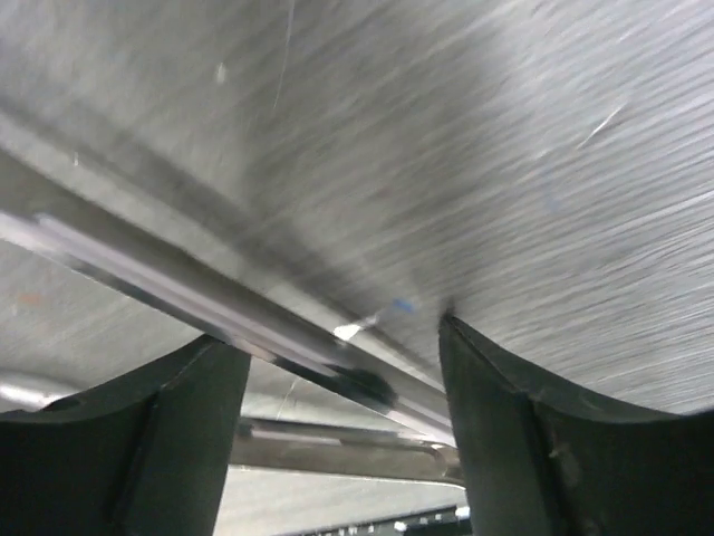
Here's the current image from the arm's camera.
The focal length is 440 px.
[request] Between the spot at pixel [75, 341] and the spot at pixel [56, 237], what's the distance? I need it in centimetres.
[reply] The distance separating the spot at pixel [75, 341] and the spot at pixel [56, 237] is roughly 7.0 cm.
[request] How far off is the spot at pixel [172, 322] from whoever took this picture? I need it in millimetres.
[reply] The camera sees the spot at pixel [172, 322] at a depth of 153 mm.
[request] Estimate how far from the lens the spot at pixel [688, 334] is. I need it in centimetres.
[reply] The estimated depth of the spot at pixel [688, 334] from the camera is 14.7 cm.
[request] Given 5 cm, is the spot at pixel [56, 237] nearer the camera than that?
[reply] no
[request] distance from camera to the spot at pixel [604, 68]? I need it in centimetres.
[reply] Looking through the camera, the spot at pixel [604, 68] is about 9.4 cm away.
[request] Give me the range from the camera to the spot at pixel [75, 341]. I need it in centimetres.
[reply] The spot at pixel [75, 341] has a depth from the camera of 16.3 cm.
